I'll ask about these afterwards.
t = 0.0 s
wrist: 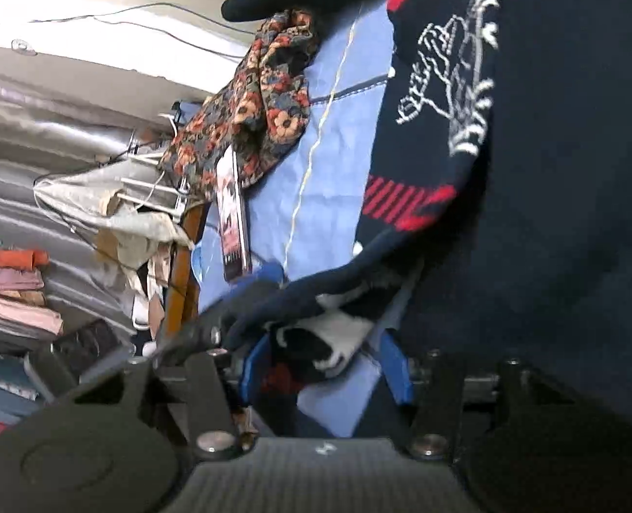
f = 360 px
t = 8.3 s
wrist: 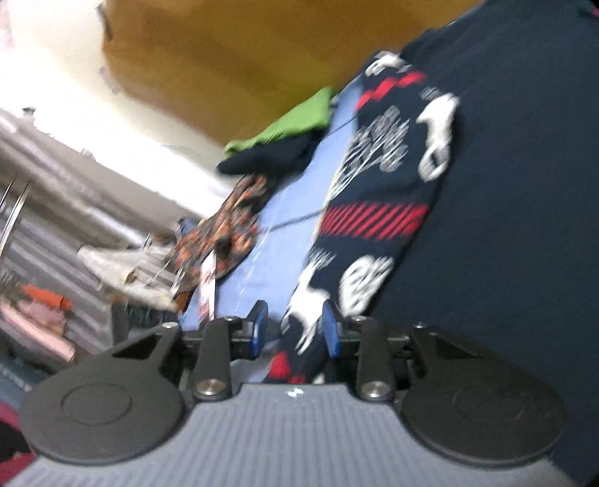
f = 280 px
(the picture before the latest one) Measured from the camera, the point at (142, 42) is 65.2 cm away.
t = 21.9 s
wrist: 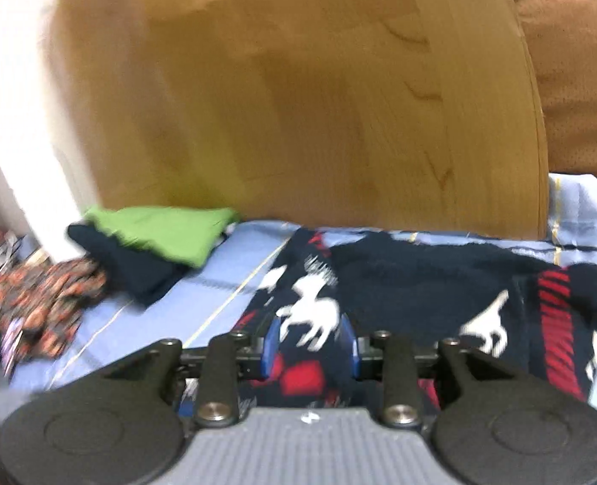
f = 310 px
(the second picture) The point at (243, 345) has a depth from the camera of 9.2 cm.
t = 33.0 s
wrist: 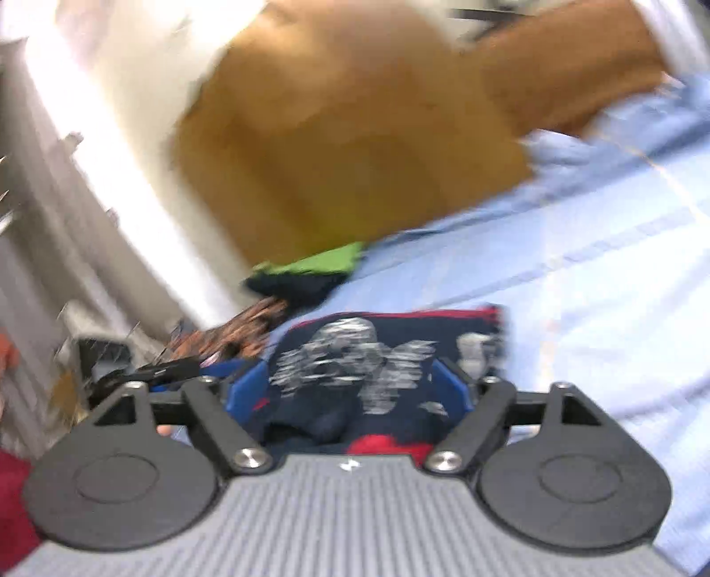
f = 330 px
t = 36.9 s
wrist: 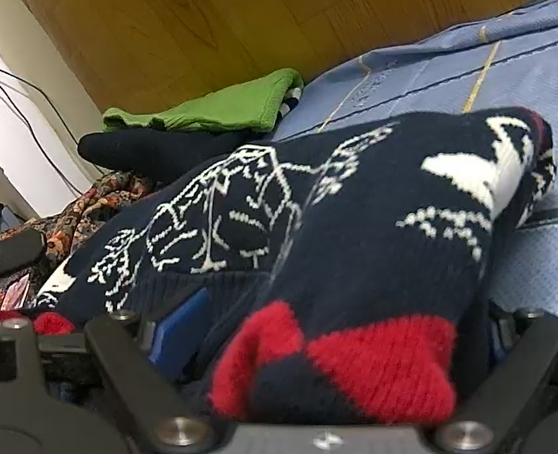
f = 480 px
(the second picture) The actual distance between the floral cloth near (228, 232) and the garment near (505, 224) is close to 49.8 cm.
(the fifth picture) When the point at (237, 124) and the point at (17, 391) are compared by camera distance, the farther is the point at (237, 124).
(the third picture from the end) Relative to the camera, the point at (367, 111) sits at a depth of 29.7 cm.
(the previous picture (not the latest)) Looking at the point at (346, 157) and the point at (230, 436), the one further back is the point at (346, 157).
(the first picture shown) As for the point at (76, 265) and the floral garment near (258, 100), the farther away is the point at (76, 265).
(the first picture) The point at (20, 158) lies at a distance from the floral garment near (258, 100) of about 220.2 cm.
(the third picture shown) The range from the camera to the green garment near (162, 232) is 38.3 cm.
